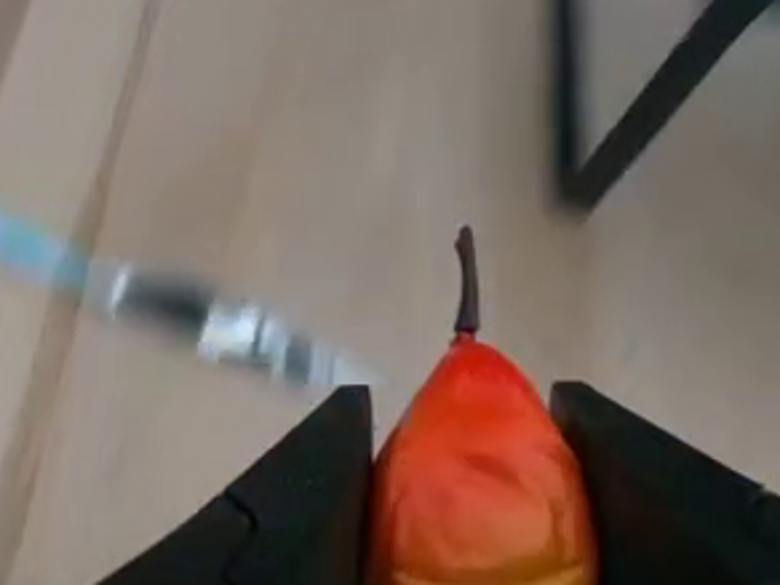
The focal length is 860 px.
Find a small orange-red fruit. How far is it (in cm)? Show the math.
Location: (474, 508)
Edge pixels: (389, 439), (572, 455)
Span in pixels = √((572 - 389)² + (455 - 439)²) = 184 px
True span ≈ 2.0 cm
Distance from the camera = focal length · true span / span in pixels = 860 · 2.0 / 184 = 9.3 cm
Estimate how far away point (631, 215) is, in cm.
35.9
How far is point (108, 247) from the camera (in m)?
0.299
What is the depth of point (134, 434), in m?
0.275
